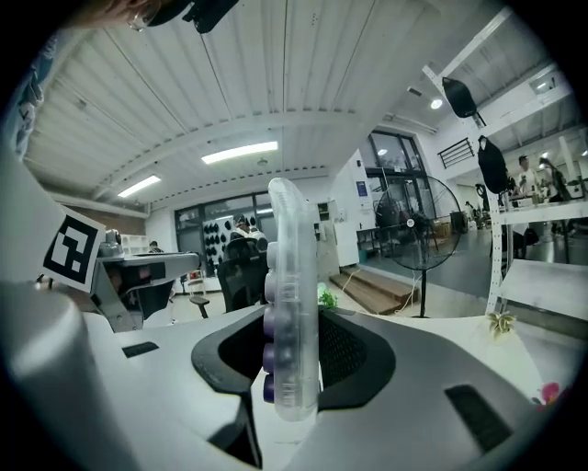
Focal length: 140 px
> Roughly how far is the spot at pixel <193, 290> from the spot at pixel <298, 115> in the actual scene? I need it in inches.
About 170.8 in apart.
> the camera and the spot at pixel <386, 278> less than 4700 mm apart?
Yes.
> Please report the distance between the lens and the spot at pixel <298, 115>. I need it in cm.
157.7 cm, roughly.
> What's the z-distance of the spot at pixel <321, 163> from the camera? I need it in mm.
Looks like 3248 mm.
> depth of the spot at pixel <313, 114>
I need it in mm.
Around 1597 mm.
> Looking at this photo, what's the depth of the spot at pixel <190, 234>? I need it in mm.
Maybe 3425 mm.
